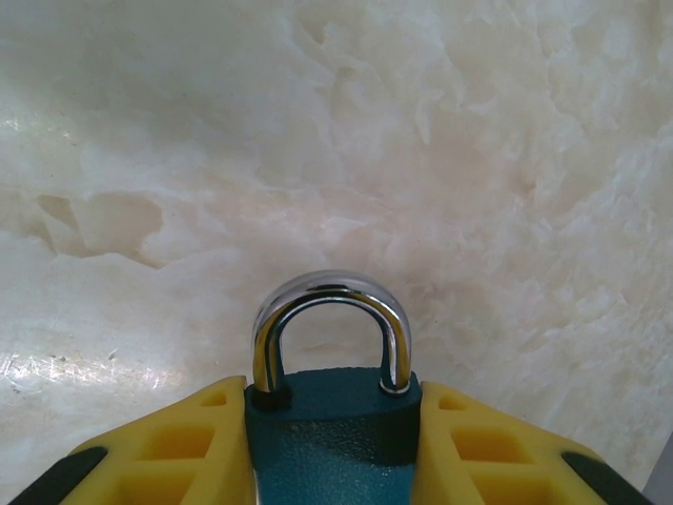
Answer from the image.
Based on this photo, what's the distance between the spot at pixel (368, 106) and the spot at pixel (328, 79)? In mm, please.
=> 22 mm.
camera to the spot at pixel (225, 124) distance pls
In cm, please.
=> 16 cm.
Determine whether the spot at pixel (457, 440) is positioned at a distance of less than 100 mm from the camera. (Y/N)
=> Y.
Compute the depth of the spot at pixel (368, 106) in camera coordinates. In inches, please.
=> 7 in.
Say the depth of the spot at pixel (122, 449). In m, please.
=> 0.06 m.
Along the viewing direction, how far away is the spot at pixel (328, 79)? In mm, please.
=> 171 mm.
